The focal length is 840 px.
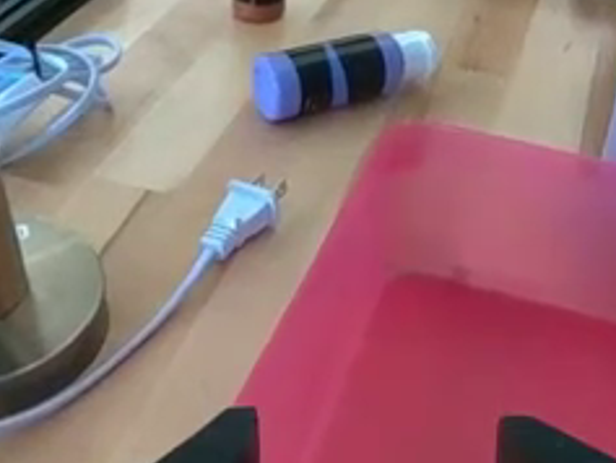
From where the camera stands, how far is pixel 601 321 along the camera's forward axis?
341 millimetres

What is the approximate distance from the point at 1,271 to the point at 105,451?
0.073 meters

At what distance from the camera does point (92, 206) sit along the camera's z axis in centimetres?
38.7

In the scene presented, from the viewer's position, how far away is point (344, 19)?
54.4 centimetres

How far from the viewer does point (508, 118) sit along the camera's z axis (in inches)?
18.12

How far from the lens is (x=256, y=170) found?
41.4cm

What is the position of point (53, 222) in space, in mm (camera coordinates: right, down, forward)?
(-114, -4, 378)

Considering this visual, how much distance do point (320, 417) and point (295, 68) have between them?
7.92 inches

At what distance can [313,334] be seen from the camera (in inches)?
10.92

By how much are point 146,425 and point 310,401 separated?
0.193ft

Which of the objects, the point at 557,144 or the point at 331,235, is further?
the point at 557,144

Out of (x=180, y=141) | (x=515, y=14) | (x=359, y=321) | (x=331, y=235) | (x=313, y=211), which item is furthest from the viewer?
(x=515, y=14)

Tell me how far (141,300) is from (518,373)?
5.98 inches

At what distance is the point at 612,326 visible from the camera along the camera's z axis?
1.115 feet

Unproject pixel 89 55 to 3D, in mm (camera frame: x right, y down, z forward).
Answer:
(-110, -87, 430)

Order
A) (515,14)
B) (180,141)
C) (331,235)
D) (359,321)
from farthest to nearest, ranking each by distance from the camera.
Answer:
(515,14)
(180,141)
(359,321)
(331,235)

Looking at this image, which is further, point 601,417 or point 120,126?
point 120,126

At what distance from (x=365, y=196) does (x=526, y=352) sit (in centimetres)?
9.0

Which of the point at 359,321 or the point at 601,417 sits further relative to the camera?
the point at 359,321

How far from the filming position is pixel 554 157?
1.026 ft

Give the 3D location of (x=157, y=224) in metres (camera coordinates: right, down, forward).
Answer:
(-0.068, -0.002, 0.379)

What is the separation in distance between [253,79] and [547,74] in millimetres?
178

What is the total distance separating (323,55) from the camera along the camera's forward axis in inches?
17.33
